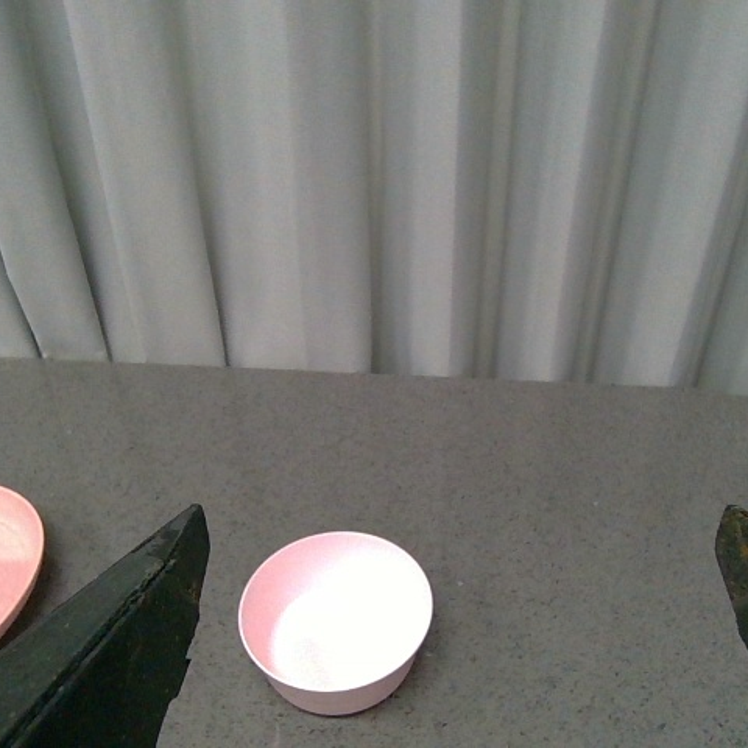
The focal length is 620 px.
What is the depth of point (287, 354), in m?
0.747
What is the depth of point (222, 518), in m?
0.525
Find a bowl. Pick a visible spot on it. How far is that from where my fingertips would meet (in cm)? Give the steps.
Where the fingertips would meet: at (448, 521), depth ≈ 10.0 cm
Bowl: at (338, 622), depth ≈ 42.8 cm
Forward = object depth - fingertip depth = 42.8 - 10.0 = 32.8 cm
Right of the fingertips ≈ -5.0 cm
Down from the fingertips ≈ 14.4 cm
Straight-line distance = sqrt(forward^2 + right^2 + down^2) = sqrt(32.8^2 + (-5.0)^2 + 14.4^2) = 36.2 cm
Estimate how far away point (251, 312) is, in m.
0.723
